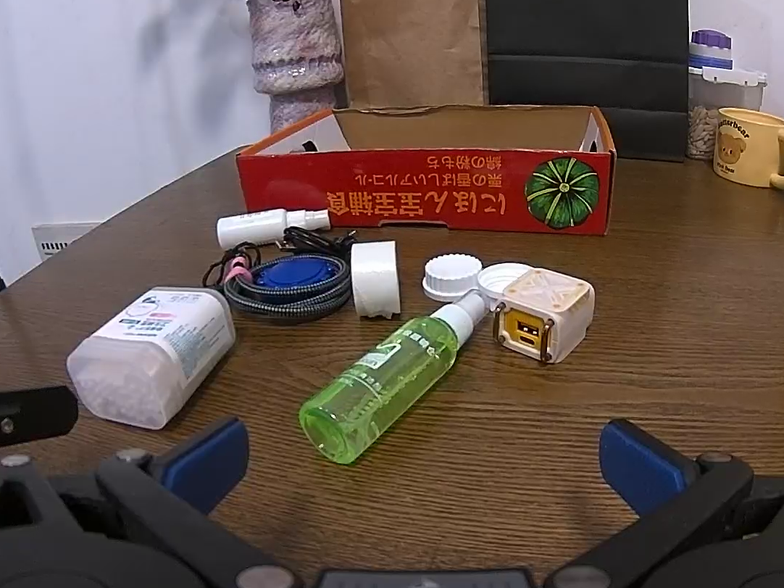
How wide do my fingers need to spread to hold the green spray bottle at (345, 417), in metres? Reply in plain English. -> The true width of the green spray bottle at (345, 417) is 0.032 m.
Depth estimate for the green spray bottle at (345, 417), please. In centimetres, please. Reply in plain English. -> The range from the camera to the green spray bottle at (345, 417) is 21.7 cm.
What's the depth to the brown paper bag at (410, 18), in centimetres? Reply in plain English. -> The distance from the camera to the brown paper bag at (410, 18) is 67.5 cm.
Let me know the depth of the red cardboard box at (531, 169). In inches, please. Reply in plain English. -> From the viewpoint of this photo, the red cardboard box at (531, 169) is 16.1 in away.
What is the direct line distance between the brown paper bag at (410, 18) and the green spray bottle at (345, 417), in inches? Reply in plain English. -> Going straight from the brown paper bag at (410, 18) to the green spray bottle at (345, 417) covers 24.8 in.
